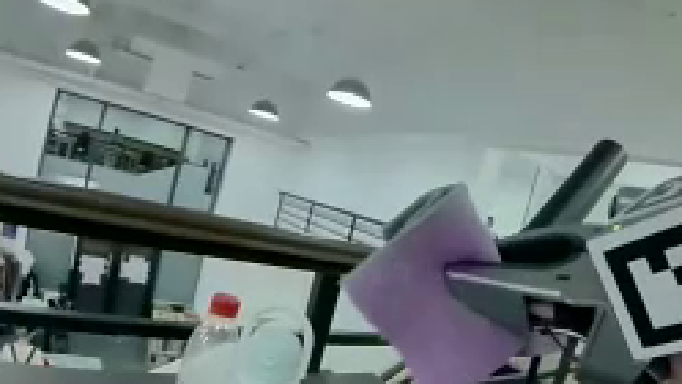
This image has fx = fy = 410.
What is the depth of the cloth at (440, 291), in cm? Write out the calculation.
Physical span ≈ 12.6 cm
Edges: (394, 226), (498, 371)
Apparent span = √((498 − 394)² + (371 − 226)²) = 178 px
Depth = focal length × physical span ÷ apparent span = 410 × 12.6 ÷ 178 = 29.0 cm
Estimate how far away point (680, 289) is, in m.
0.15
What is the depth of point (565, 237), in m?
0.26
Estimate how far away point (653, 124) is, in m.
2.98
